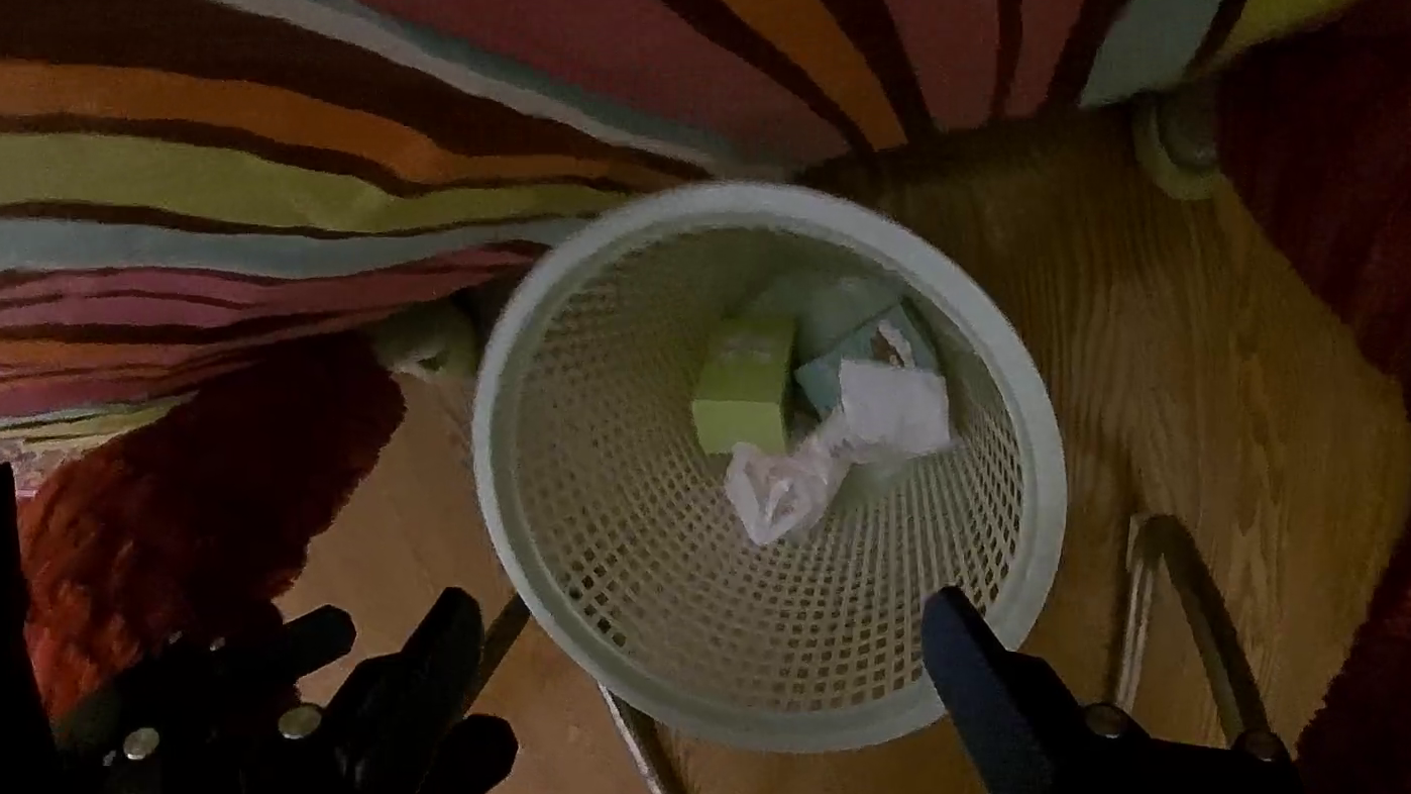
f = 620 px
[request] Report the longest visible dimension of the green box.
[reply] Around 0.091 m.
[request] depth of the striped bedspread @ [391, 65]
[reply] Around 0.094 m.
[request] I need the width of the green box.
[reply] Around 0.058 m.
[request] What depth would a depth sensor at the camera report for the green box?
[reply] Around 0.375 m.
